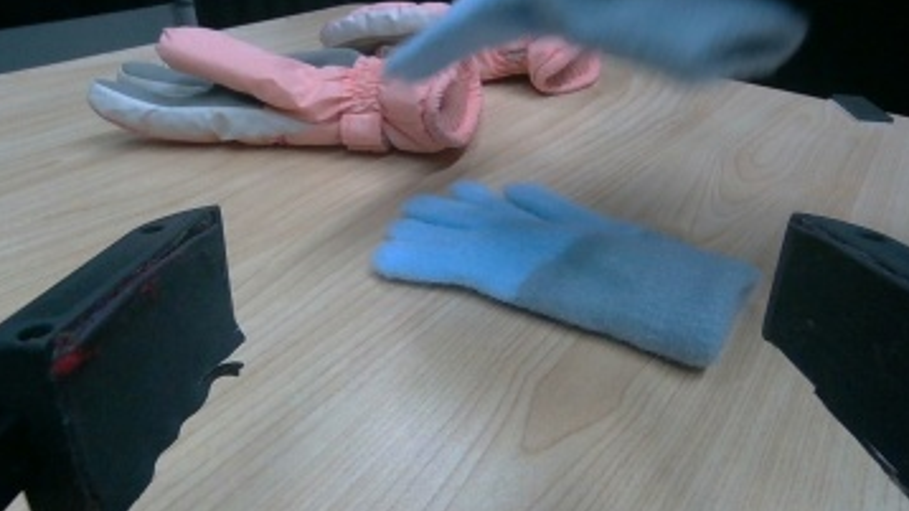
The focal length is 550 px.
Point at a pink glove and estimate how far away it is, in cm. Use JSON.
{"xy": [374, 115], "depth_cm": 27.9}
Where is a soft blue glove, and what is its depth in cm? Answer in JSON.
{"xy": [684, 21], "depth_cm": 15.4}
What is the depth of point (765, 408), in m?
0.16
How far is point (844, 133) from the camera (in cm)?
32.8
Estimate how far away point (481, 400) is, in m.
0.16
